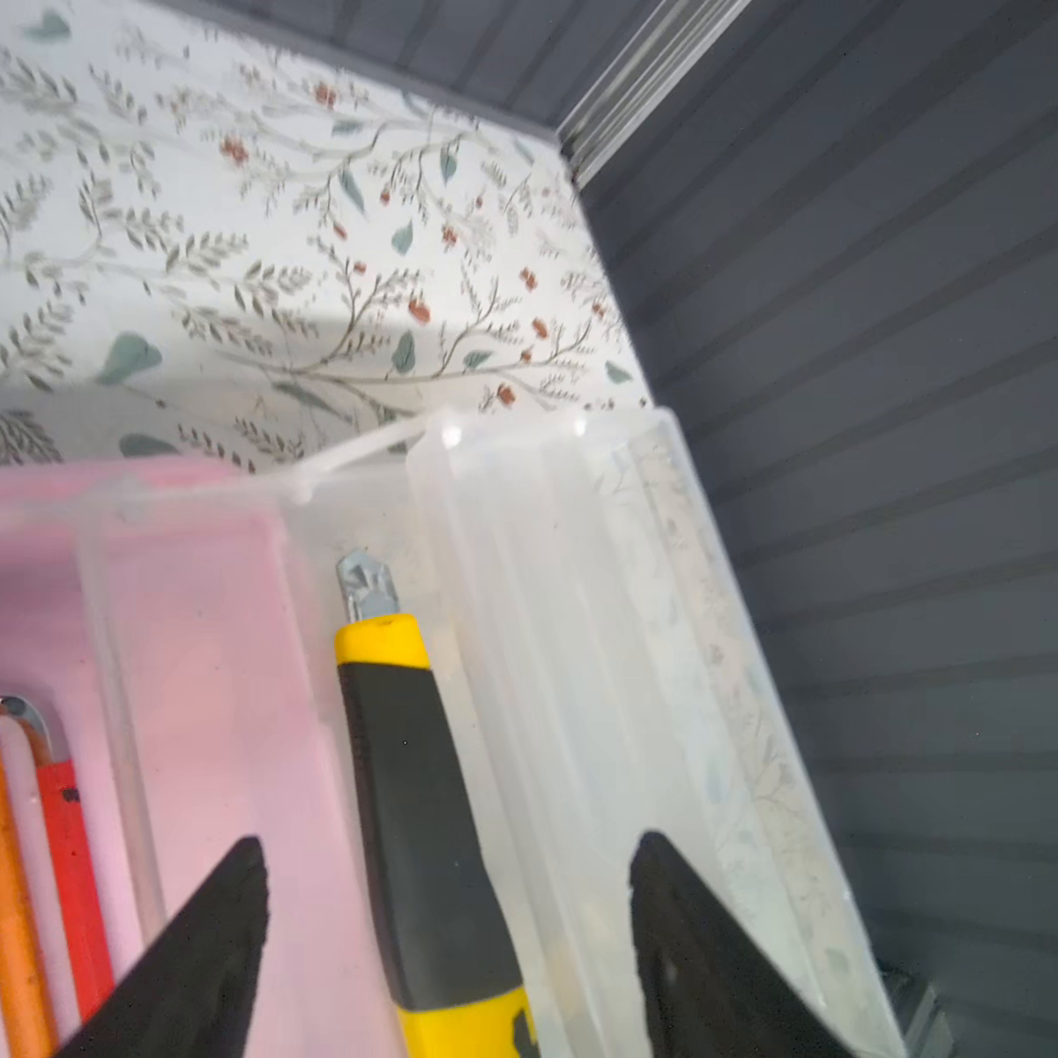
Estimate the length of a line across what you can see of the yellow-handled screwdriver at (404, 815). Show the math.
Real size ≈ 3.3 cm
Edge pixels: (361, 828), (467, 798)
Apparent size = √((467 - 361)² + (828 - 798)²) = 110 px
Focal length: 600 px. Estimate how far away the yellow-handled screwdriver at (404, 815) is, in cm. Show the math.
Distance from the camera = focal length · real size / apparent size = 600 · 3.3 / 110 = 18.0 cm
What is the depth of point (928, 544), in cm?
41.6
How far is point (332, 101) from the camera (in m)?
0.383
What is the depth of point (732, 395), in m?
0.511
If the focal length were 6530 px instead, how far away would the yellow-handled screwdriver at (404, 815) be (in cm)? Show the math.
Distance from the camera = focal length · real size / apparent size = 6530 · 3.3 / 110 = 195.9 cm
